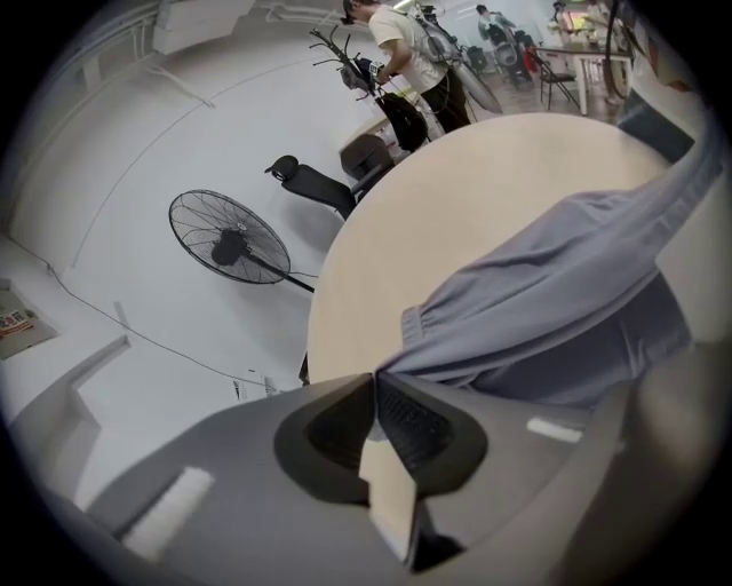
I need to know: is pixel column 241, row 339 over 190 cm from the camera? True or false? False.
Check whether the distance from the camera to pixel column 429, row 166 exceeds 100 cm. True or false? False.
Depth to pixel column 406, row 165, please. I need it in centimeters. 51.1 cm.
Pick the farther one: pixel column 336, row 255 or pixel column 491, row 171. Pixel column 336, row 255.
